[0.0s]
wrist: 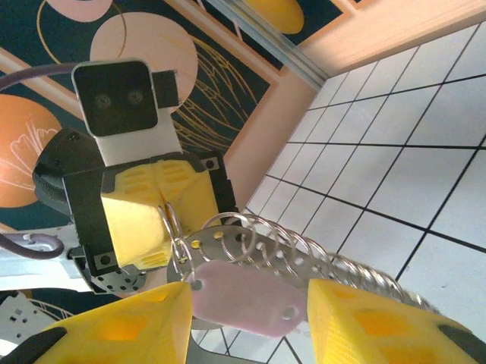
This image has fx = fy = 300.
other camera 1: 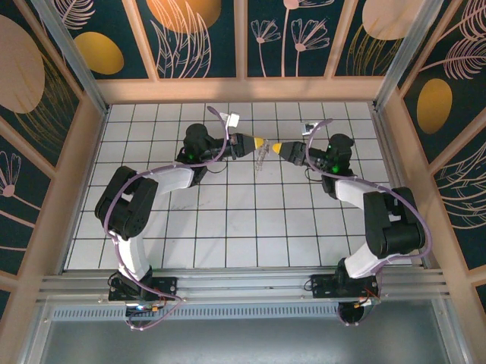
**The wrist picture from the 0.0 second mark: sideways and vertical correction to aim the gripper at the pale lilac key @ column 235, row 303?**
Left: 0.5 centimetres, down: 1.5 centimetres.

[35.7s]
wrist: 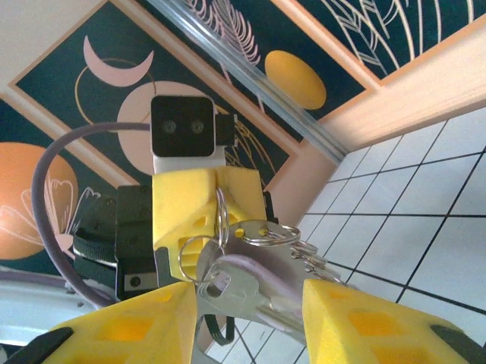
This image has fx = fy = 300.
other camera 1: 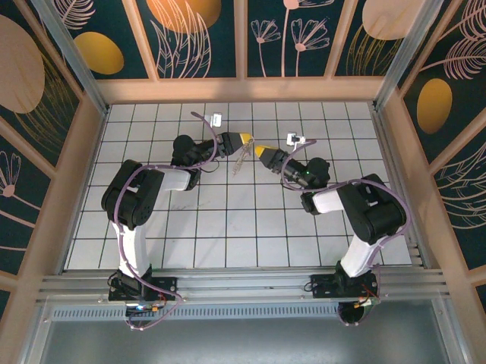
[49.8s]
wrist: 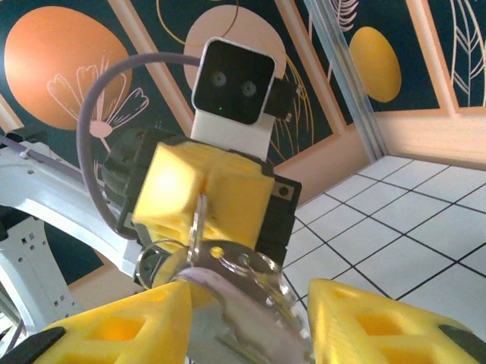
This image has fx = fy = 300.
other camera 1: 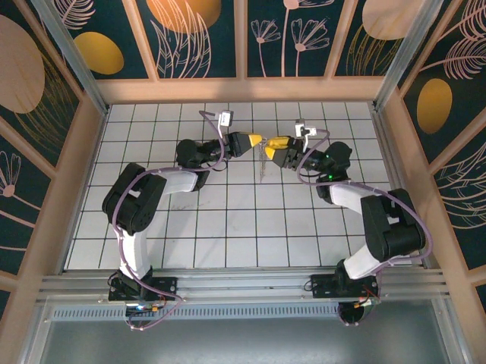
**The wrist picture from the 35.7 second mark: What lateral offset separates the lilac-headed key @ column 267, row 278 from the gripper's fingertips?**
Right: 0.7 centimetres.

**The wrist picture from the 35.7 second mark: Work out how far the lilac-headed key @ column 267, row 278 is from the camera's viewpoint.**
~10.8 centimetres.

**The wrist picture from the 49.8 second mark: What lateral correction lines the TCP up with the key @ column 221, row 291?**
Left: 0.9 centimetres.

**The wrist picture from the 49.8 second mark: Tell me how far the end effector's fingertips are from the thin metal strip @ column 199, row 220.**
~2.8 centimetres.

